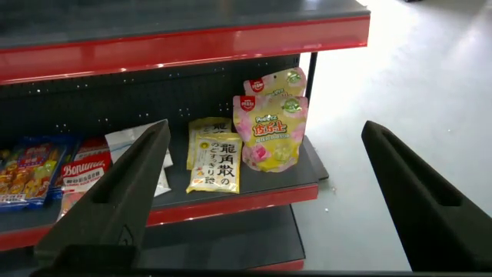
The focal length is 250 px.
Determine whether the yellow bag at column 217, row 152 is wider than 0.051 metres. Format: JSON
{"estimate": true}
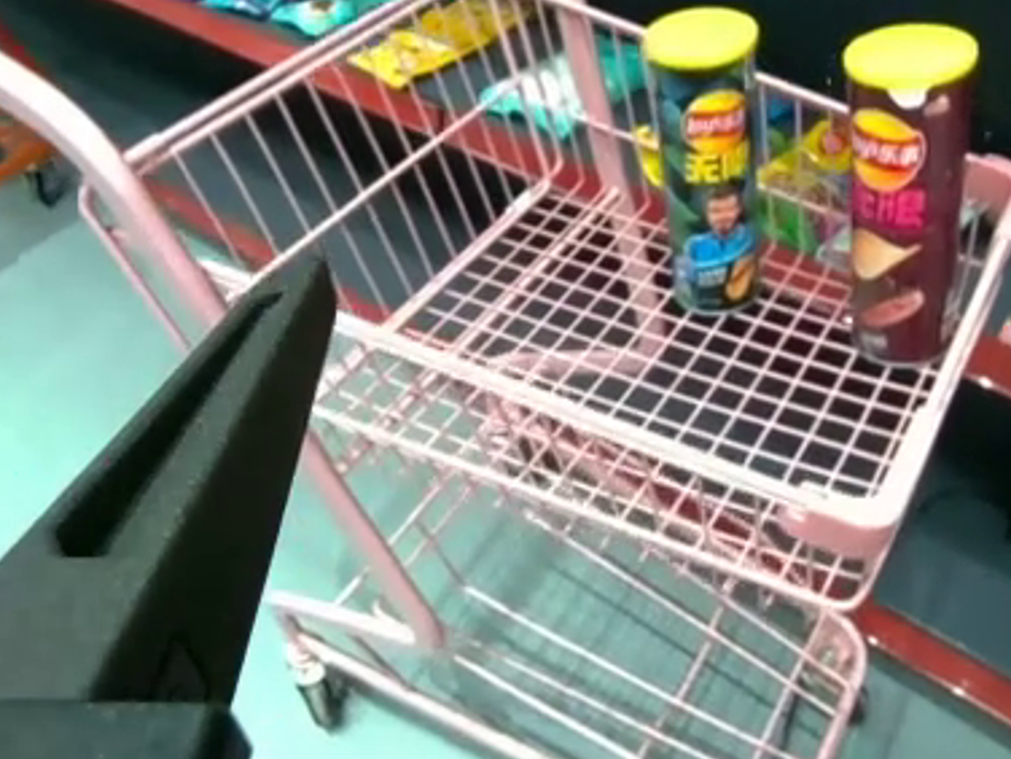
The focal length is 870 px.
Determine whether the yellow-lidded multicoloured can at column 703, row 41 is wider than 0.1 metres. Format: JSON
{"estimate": false}
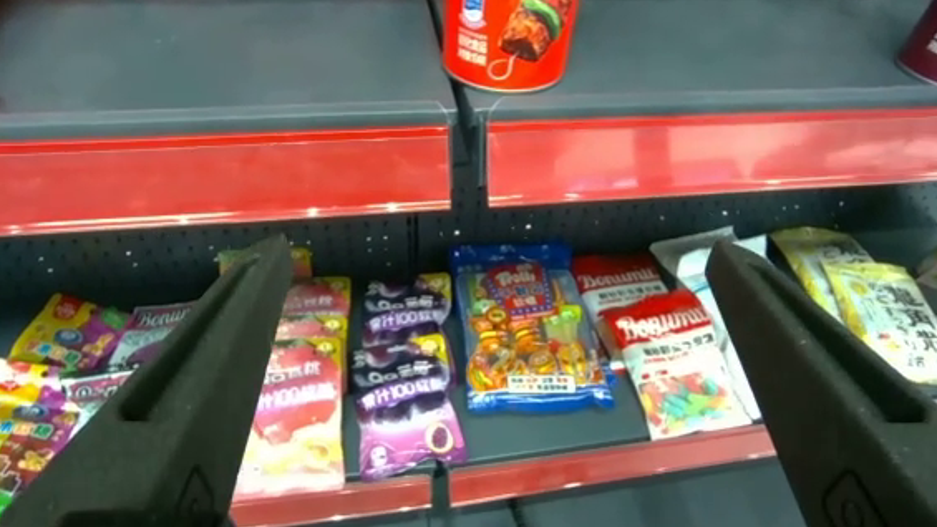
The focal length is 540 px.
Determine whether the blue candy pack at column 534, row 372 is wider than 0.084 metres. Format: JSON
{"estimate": true}
